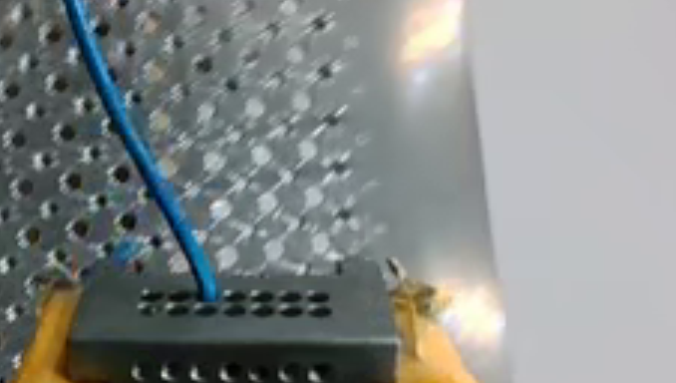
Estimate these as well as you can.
the camera and point (638,375) less than 230 millimeters apart? (Y/N)
Answer: N
Report the depth value at point (228,192). Reply in plain English.
Answer: Close to 382 millimeters.
I need the actual distance from point (228,192) to point (10,190), not the on-screen one. Reply in plain English.
Answer: About 91 millimeters apart.
Check if point (10,190) is closer to camera than point (608,118). (Y/N)
Answer: Y
